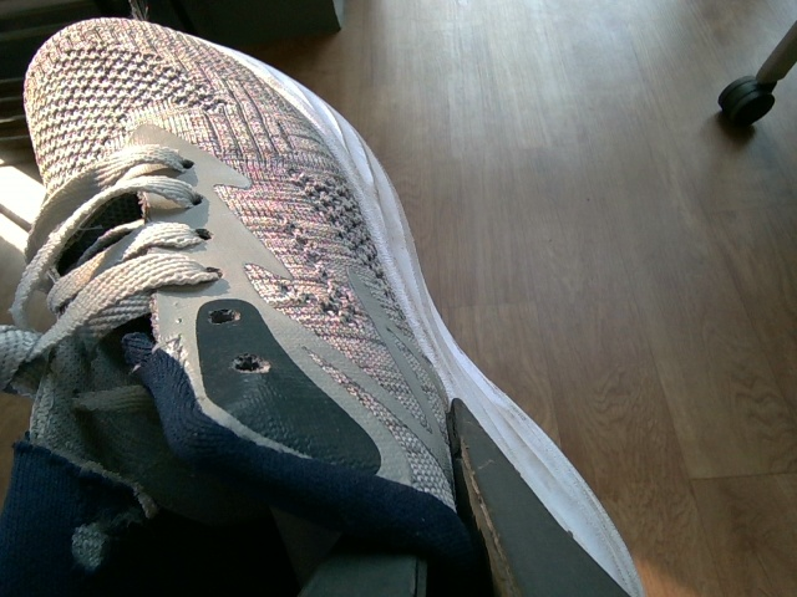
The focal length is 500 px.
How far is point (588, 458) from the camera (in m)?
0.52
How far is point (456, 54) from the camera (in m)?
0.90
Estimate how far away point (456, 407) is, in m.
0.09
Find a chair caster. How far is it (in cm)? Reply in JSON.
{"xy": [745, 100], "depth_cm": 69.6}
